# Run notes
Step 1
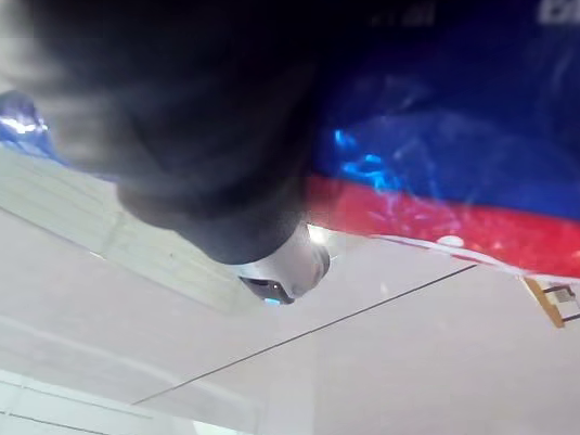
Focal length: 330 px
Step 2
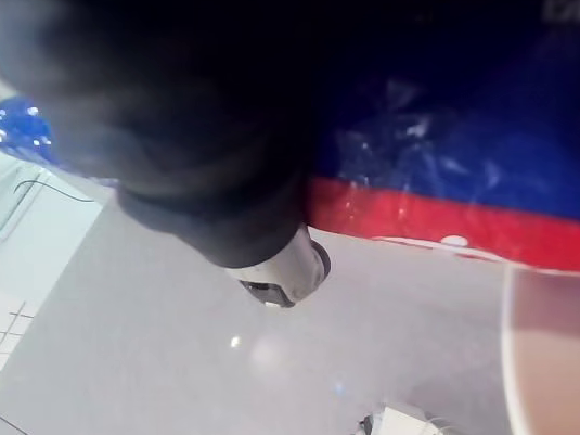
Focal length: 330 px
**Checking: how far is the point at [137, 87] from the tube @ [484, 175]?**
64 millimeters

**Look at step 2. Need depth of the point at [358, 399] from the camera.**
1014 millimeters

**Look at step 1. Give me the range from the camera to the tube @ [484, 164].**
66 millimeters

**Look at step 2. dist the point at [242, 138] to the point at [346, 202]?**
28 millimeters

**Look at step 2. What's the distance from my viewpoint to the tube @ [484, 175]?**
63 millimeters

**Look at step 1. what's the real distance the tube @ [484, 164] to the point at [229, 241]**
67 millimeters

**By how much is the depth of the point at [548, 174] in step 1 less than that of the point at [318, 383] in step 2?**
932 millimeters

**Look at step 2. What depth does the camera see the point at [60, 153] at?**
68 millimeters

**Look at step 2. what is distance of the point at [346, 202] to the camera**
75 millimeters

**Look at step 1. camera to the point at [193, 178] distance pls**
78 millimeters

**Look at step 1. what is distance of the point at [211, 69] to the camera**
63 millimeters

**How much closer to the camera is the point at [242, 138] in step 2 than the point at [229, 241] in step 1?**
34 millimeters

